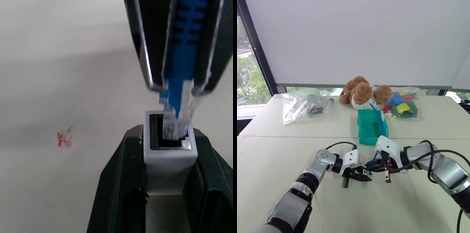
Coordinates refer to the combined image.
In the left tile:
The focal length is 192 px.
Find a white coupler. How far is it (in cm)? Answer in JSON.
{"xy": [171, 160], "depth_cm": 6.6}
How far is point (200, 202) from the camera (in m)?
0.062
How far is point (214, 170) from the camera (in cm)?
6.2
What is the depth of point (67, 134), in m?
0.111
